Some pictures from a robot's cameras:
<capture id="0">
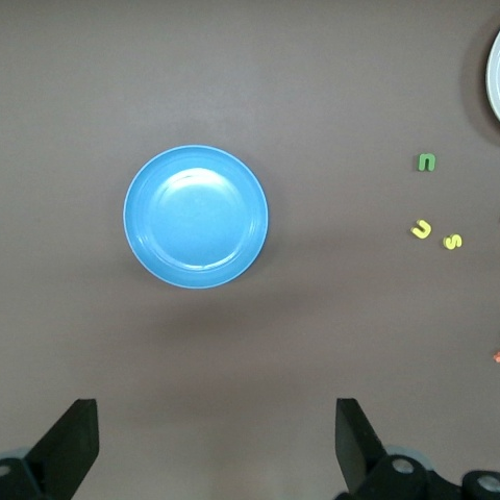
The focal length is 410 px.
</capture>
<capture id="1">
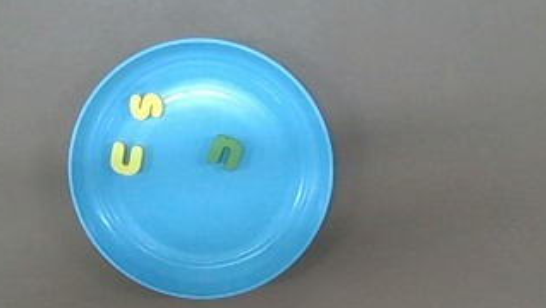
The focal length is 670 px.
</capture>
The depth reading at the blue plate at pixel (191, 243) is 52.5 centimeters.
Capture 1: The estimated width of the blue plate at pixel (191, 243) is 19.8 centimeters.
